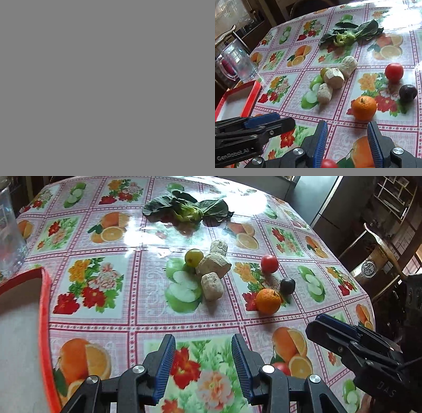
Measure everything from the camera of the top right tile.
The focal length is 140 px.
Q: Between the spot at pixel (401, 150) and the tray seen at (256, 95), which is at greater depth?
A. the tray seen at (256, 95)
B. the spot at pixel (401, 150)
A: A
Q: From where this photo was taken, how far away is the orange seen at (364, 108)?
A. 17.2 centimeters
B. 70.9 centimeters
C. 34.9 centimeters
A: A
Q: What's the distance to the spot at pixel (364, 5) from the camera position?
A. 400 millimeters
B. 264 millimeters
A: A
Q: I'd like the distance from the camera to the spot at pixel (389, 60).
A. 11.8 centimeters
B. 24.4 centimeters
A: B
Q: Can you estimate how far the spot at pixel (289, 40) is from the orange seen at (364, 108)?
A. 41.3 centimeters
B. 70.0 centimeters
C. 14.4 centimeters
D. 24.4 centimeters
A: A
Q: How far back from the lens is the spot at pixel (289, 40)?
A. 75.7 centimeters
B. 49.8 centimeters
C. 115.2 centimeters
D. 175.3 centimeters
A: B
